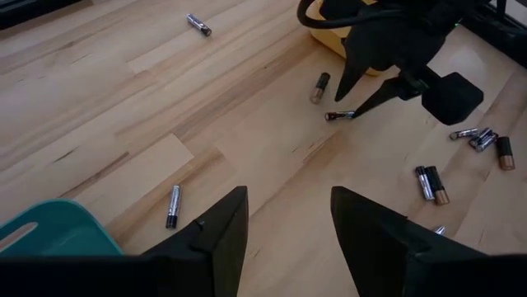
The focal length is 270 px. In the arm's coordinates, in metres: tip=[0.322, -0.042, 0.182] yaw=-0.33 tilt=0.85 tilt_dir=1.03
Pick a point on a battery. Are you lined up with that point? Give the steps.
Battery: at (172, 205)
Going straight down, the gripper lands at: (234, 250)
Gap right in the image ≈ -0.067 m
Gap up in the image ≈ 0.041 m
Image right, in the arm's axes = (cos(yaw), sin(yaw)) = (cos(-0.33), sin(-0.33)) = (0.946, -0.324)
Image up, in the arm's axes = (-sin(yaw), cos(yaw)) = (0.324, 0.946)
Move = gap right · image right + gap up · image up = -0.067 · (0.946, -0.324) + 0.041 · (0.324, 0.946) = (-0.050, 0.060) m
Target = tip + move = (0.322, -0.042) + (-0.050, 0.060) = (0.272, 0.018) m
Length of the move = √((-0.050)² + 0.060²) = 0.078 m
Lined up (within 0.02 m)? 0.078 ≥ 0.02, so no
